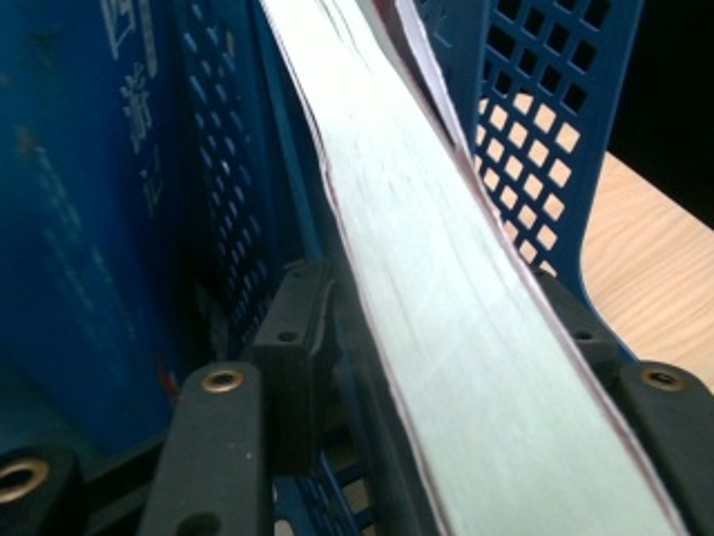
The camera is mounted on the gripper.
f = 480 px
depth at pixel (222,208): 22.8 centimetres.
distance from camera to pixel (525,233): 28.8 centimetres.
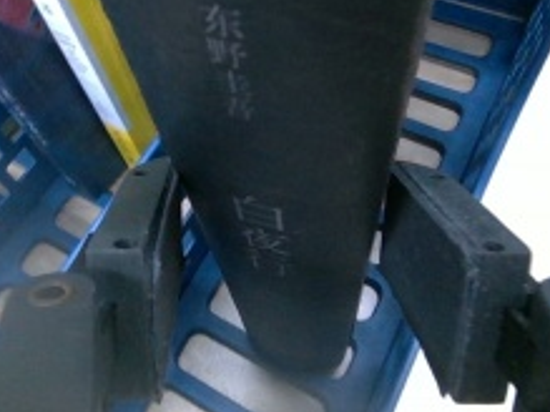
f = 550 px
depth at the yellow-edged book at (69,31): 16.1 centimetres.
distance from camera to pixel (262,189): 8.3 centimetres.
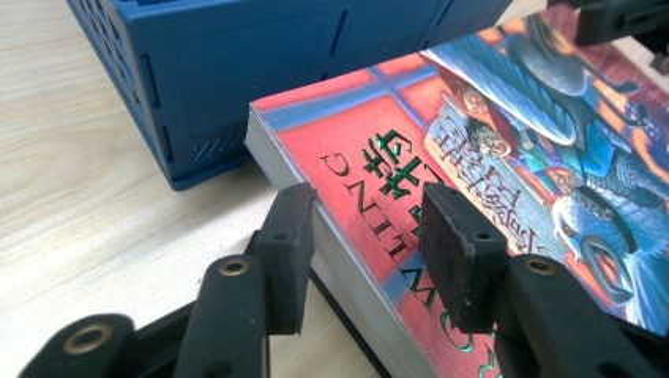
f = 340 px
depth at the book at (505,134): 14.2 centimetres.
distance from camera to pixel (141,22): 9.6 centimetres.
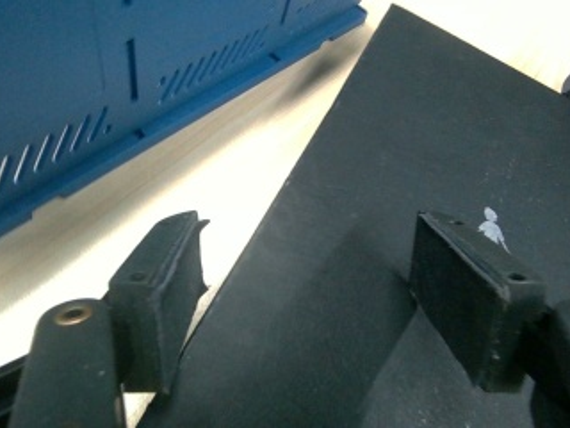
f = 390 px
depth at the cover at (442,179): 12.5 centimetres.
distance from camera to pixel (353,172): 11.0 centimetres.
